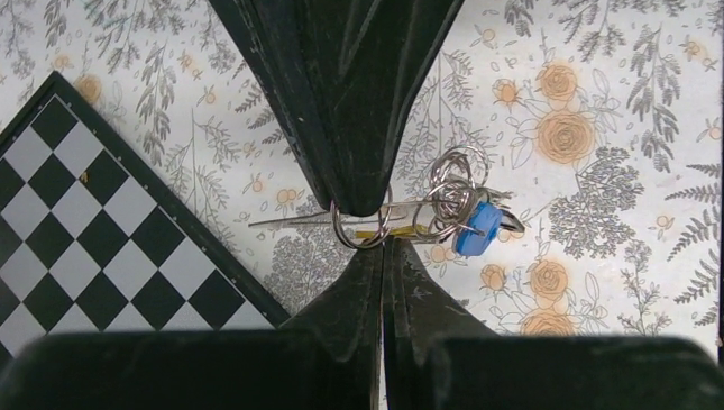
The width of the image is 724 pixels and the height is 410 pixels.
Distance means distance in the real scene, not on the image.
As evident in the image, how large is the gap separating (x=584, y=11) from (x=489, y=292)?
223 millimetres

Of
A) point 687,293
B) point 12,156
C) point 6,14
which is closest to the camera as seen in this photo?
point 687,293

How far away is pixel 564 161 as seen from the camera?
0.346 m

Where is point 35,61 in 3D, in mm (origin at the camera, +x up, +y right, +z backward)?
(134, -303, -464)

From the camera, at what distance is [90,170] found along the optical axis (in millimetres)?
418

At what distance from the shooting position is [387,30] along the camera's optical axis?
4.56 inches

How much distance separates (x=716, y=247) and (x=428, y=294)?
0.324m

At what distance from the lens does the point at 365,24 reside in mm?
105

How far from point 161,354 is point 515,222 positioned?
337mm

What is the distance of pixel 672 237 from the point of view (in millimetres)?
325

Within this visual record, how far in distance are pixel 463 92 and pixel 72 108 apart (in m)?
0.331

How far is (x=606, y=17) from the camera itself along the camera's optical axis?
1.126 ft

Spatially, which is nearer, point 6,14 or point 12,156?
point 12,156

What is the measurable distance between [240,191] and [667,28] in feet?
1.156

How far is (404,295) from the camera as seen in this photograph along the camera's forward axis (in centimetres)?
9.4

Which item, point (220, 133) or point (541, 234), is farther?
point (220, 133)

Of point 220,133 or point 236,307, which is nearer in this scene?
point 236,307

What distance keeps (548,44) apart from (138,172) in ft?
1.122

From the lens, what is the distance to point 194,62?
42.4cm

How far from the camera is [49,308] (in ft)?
1.372

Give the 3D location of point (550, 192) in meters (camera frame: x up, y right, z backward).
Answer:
(0.009, 0.140, -0.347)

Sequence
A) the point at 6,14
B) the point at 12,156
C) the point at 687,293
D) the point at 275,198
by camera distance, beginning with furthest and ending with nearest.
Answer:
the point at 6,14 → the point at 12,156 → the point at 275,198 → the point at 687,293

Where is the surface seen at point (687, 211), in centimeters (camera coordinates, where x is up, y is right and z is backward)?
(-0.5, 23.0, -32.3)
